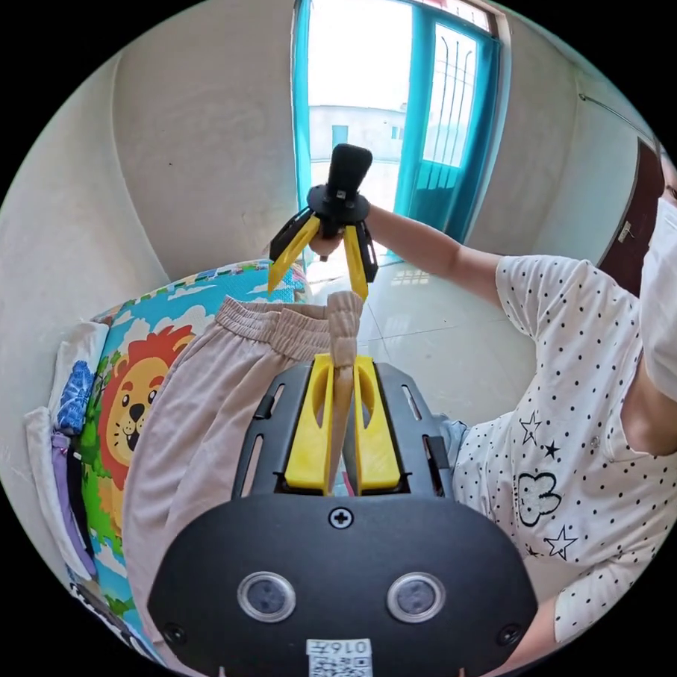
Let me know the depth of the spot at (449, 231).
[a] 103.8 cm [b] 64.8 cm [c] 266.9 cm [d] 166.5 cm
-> d
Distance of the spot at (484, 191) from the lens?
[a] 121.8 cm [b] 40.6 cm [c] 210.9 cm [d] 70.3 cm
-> a
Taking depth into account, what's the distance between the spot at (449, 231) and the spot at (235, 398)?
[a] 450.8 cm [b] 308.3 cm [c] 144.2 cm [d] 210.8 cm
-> d
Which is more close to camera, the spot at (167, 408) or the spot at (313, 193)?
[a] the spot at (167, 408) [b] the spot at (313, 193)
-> b
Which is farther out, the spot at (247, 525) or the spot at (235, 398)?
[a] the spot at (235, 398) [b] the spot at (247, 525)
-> a
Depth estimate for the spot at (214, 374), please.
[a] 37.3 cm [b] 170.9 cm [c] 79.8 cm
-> a
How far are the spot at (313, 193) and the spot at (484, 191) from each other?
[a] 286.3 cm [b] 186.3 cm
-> b
